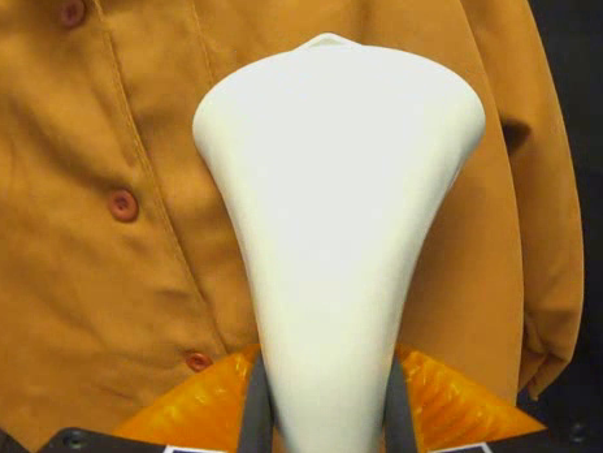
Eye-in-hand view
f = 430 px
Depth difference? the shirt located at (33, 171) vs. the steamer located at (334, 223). Estimated 48 mm.
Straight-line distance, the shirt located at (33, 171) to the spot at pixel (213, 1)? That's roughly 119 mm.
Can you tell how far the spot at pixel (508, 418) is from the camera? Approximately 89 mm.
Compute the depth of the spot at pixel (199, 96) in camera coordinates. Looks like 163 mm.
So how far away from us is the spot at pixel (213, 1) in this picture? 151 mm from the camera.
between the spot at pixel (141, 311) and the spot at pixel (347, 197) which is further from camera The spot at pixel (141, 311), I'd say.
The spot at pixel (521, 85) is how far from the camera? Looks like 171 mm.
